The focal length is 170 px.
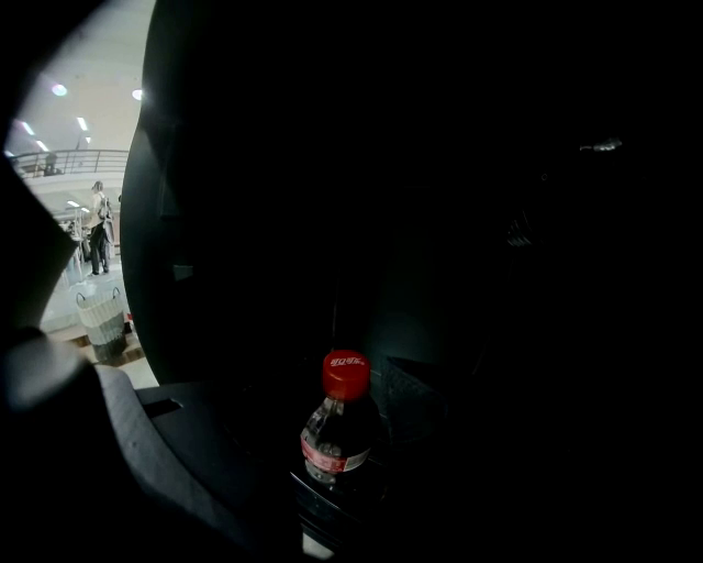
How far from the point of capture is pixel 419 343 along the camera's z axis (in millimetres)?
249

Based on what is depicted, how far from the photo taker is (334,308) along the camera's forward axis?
0.32m

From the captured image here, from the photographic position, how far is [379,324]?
281 millimetres

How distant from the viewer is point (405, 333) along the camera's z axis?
25.8 centimetres

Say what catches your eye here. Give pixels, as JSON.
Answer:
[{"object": "soda bottle", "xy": [333, 437]}]
